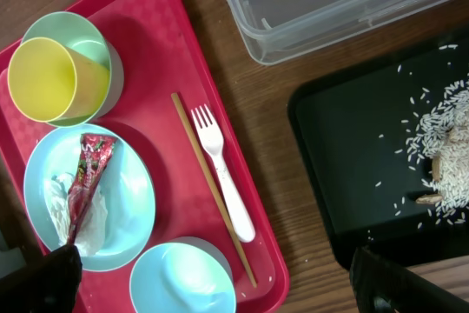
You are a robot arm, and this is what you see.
Would the red wrapper be in the half of this photo touching the neighbouring image if the neighbour went on the right?
Options: no | yes
no
Relative to the red wrapper, is a rightward gripper move in the camera view a move toward or away from it?
Options: away from | toward
away from
